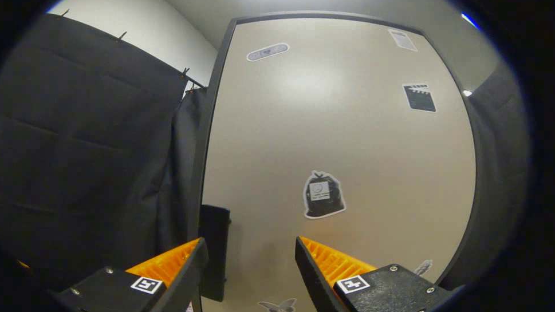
### What's the depth of the black handle at column 215, row 259 in this frame? Give it in cm.
15

### What distance is the pale grey cabinet door at column 342, row 176 from the camera at? Give it in cm.
18

### What's the depth of point column 187, row 138 in this frame? Give it in cm.
89

### Estimate the camera's range to point column 105, row 124. Give it in cm.
55

### Estimate the camera's range to point column 292, row 283. Give it in cm.
17

### Say which is nearer to the lens: point column 103, row 222 or point column 187, row 118.
point column 103, row 222

### Is it the case that point column 101, row 138 is closer to the camera than point column 288, row 251? Write 1 for yes and 0 for no.
0

